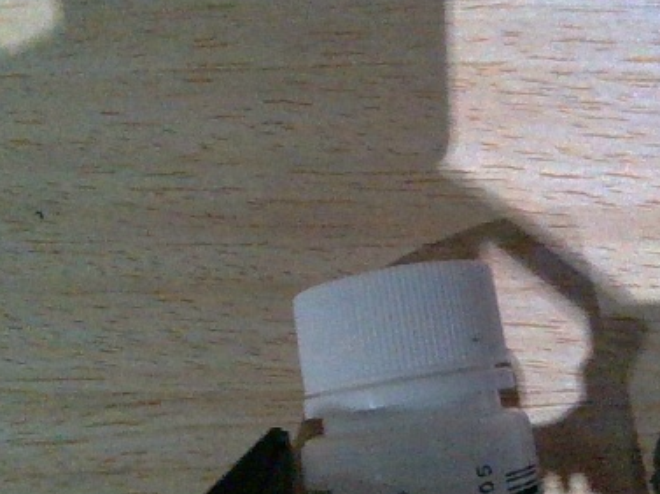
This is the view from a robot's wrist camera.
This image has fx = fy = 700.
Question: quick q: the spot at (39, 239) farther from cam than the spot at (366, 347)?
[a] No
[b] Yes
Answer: [b]

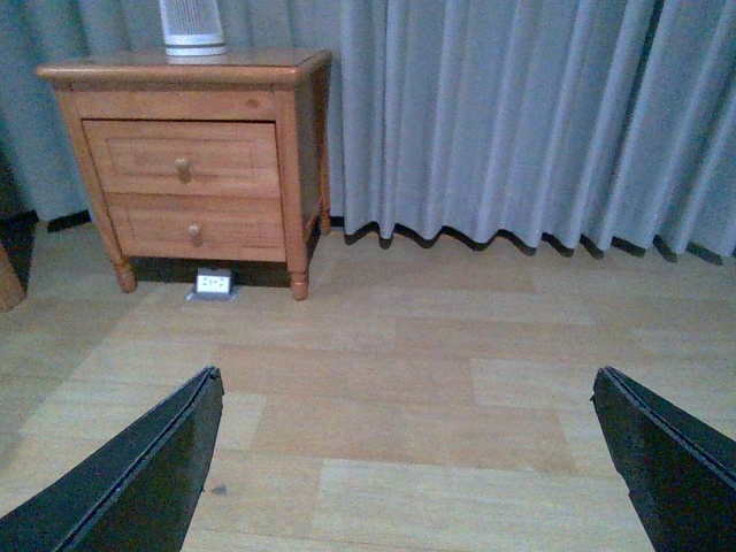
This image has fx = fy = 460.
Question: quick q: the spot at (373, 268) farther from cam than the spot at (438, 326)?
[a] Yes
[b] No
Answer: [a]

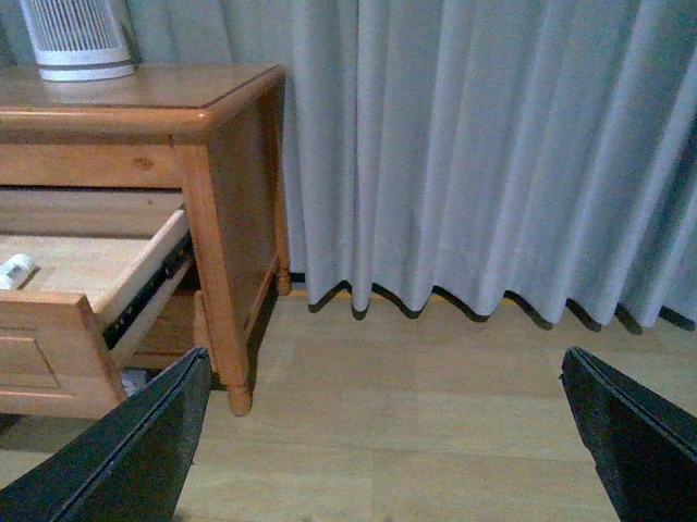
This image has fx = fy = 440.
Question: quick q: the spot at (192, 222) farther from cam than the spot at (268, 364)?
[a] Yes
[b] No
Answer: [b]

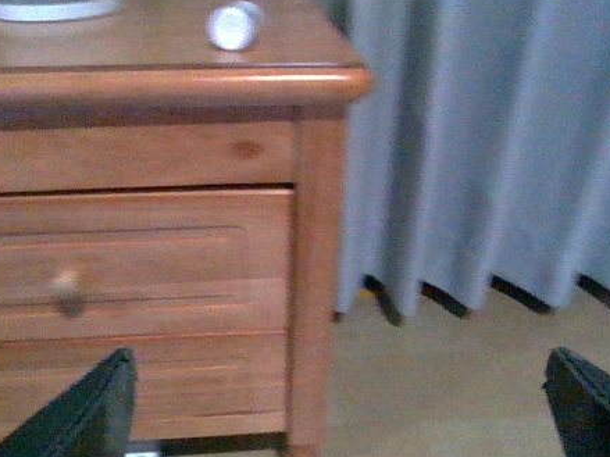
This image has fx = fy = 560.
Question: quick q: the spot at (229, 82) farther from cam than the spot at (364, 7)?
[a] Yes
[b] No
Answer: [b]

